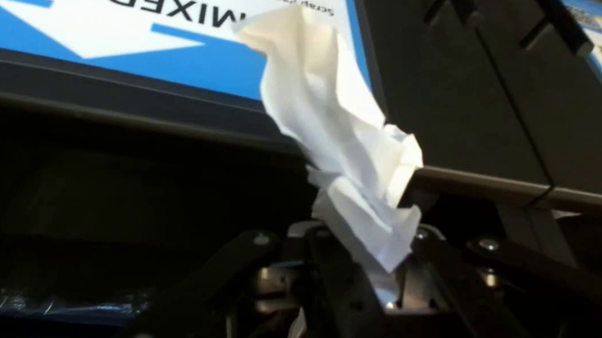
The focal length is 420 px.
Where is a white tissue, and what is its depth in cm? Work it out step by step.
Position in the image: (364, 157)
Edge pixels: (287, 7), (402, 259)
Size in the image = sqrt((402 - 287)^2 + (259 - 7)^2) = 277 px
Actual size: about 8.5 cm
Depth = focal length * actual size / size in the image = 420 * 8.5 / 277 = 12.9 cm
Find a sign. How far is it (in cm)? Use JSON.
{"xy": [131, 12], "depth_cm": 20.6}
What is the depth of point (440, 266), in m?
0.112
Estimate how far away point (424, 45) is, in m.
0.269
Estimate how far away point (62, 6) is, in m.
0.196
